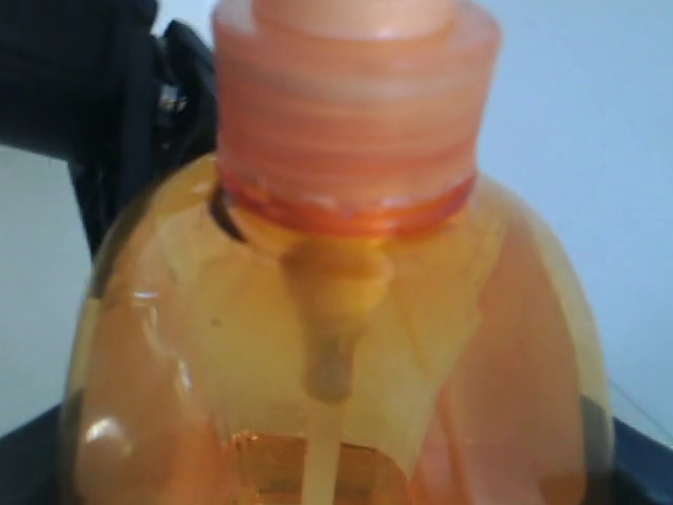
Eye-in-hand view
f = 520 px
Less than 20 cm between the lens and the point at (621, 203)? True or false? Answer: False
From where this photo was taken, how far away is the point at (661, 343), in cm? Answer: 48.8 cm
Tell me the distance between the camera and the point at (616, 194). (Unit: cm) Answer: 49.1 cm
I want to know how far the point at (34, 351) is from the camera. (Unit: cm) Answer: 44.1 cm
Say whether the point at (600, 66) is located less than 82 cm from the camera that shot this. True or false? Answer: True
